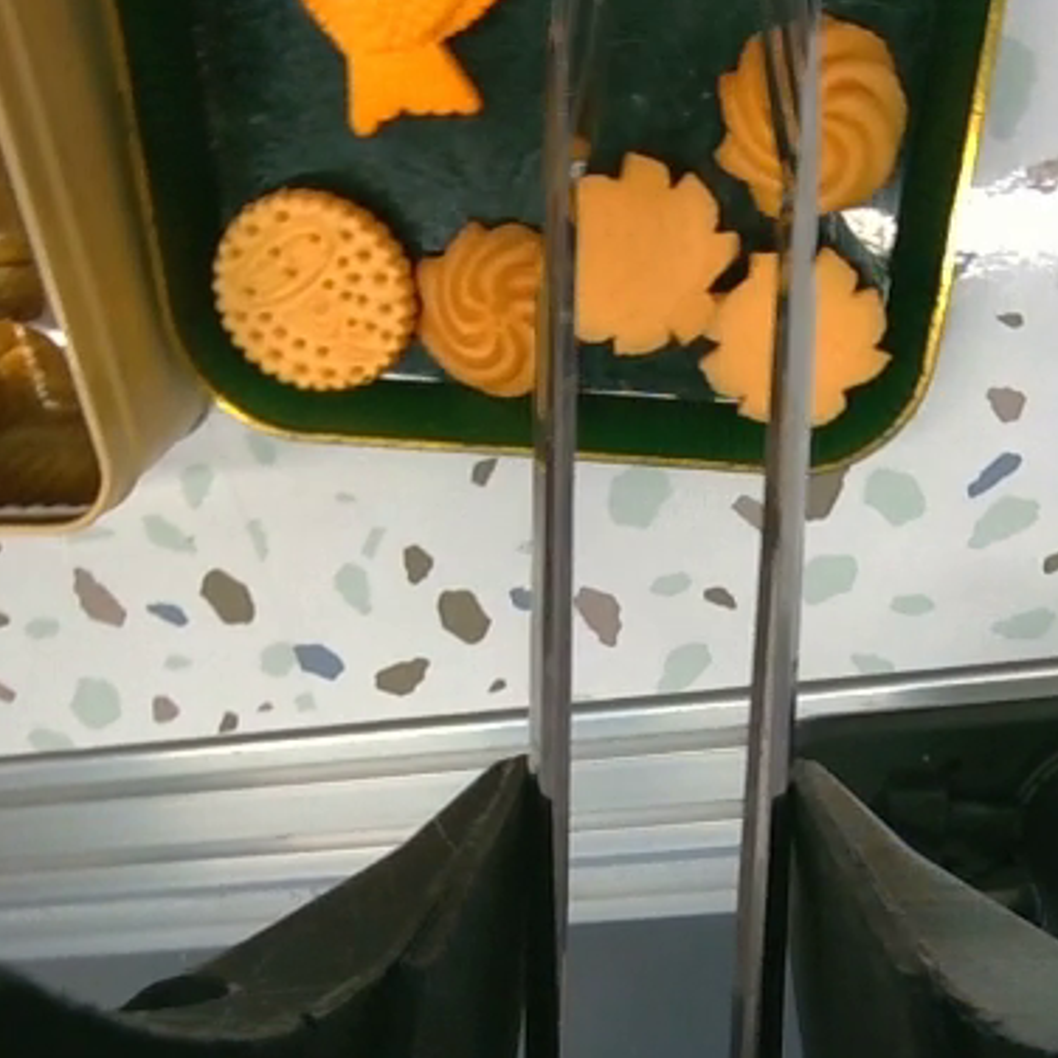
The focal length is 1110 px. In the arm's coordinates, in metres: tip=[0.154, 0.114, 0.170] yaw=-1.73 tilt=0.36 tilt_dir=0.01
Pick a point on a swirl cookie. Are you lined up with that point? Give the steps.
Swirl cookie: pixel (482, 288)
Going straight down, the gripper lands at: (702, 434)
Error right in the picture ≈ -0.052 m
Error up in the picture ≈ 0.035 m
Picture right, in the arm's axes = (cos(yaw), sin(yaw)) = (cos(-1.73), sin(-1.73)) = (-0.159, -0.987)
Picture up, in the arm's axes = (-sin(yaw), cos(yaw)) = (0.987, -0.159)
Move = error right × picture right + error up × picture up = -0.052 × (-0.159, -0.987) + 0.035 × (0.987, -0.159) = (0.043, 0.046) m
New position = tip + move = (0.154, 0.114) + (0.043, 0.046) = (0.197, 0.160) m
Length of the move = √(0.043² + 0.046²) = 0.063 m
Lined up (within 0.02 m)? 0.063 ≥ 0.02, so no
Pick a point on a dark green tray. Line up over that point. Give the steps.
Dark green tray: pixel (237, 83)
Going straight down, the gripper lands at: (702, 434)
Error right in the picture ≈ -0.108 m
Error up in the picture ≈ 0.078 m
Picture right, in the arm's axes = (cos(yaw), sin(yaw)) = (cos(-1.73), sin(-1.73)) = (-0.159, -0.987)
Picture up, in the arm's axes = (-sin(yaw), cos(yaw)) = (0.987, -0.159)
Move = error right × picture right + error up × picture up = -0.108 × (-0.159, -0.987) + 0.078 × (0.987, -0.159) = (0.094, 0.094) m
New position = tip + move = (0.154, 0.114) + (0.094, 0.094) = (0.248, 0.208) m
Length of the move = √(0.094² + 0.094²) = 0.133 m
Lined up before the move (within 0.02 m)? 0.133 ≥ 0.02, so no
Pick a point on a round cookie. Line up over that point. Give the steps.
Round cookie: pixel (313, 274)
Going straight down, the gripper lands at: (702, 434)
Error right in the picture ≈ -0.092 m
Error up in the picture ≈ 0.038 m
Picture right, in the arm's axes = (cos(yaw), sin(yaw)) = (cos(-1.73), sin(-1.73)) = (-0.159, -0.987)
Picture up, in the arm's axes = (-sin(yaw), cos(yaw)) = (0.987, -0.159)
Move = error right × picture right + error up × picture up = -0.092 × (-0.159, -0.987) + 0.038 × (0.987, -0.159) = (0.052, 0.085) m
New position = tip + move = (0.154, 0.114) + (0.052, 0.085) = (0.206, 0.199) m
Length of the move = √(0.052² + 0.085²) = 0.100 m
Lined up before the move (within 0.02 m)? 0.100 ≥ 0.02, so no
